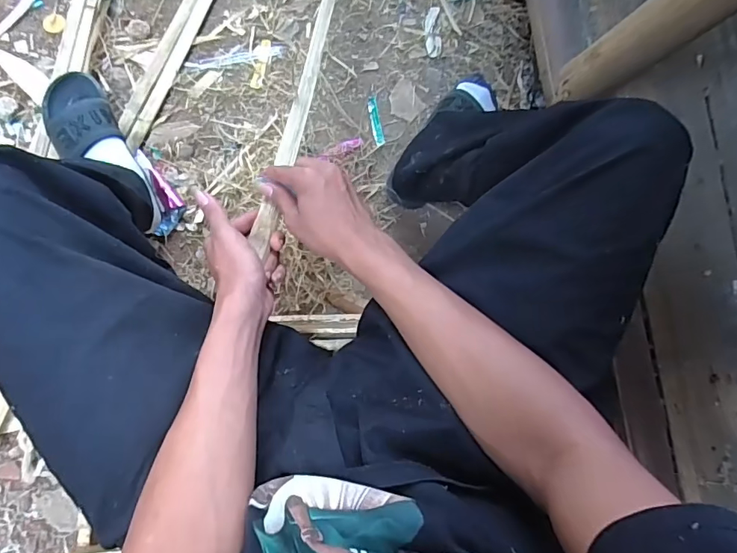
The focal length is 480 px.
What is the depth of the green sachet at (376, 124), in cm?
88.7
